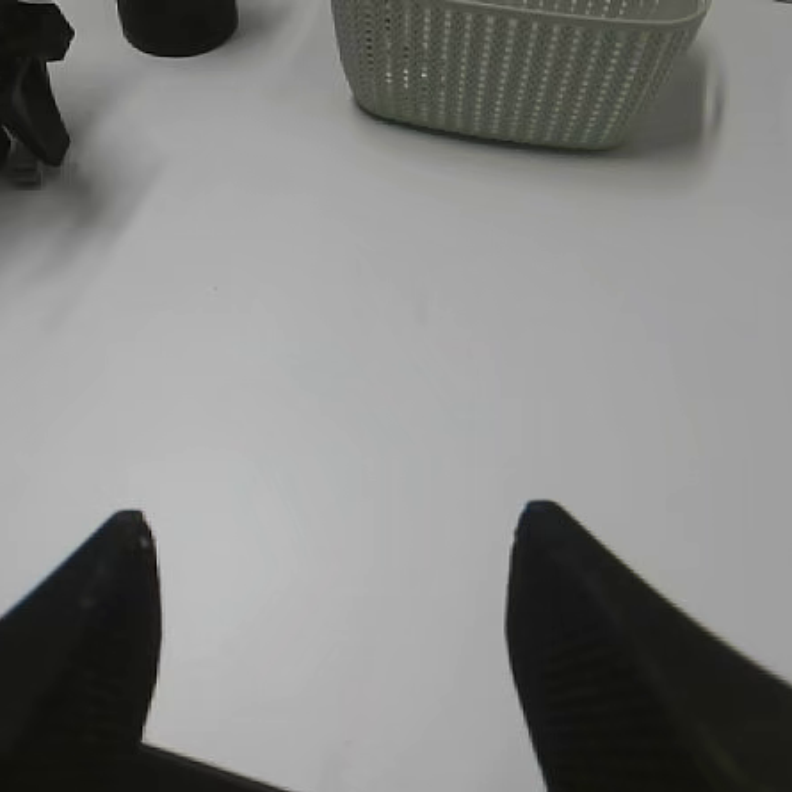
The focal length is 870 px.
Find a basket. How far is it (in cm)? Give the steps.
Position in the image: (533, 72)
Edges: (346, 74), (668, 74)
Span in the image = 668 - 346 = 322 px
Real span ≈ 17.7 cm
Depth = focal length · real span / span in the image = 870 · 17.7 / 322 = 47.8 cm
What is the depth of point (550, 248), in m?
0.469
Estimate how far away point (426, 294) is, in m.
0.449
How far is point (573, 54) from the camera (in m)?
0.454
